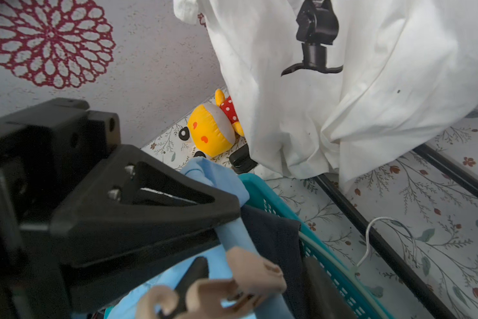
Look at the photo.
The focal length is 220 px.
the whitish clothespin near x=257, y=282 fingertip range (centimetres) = 0.8
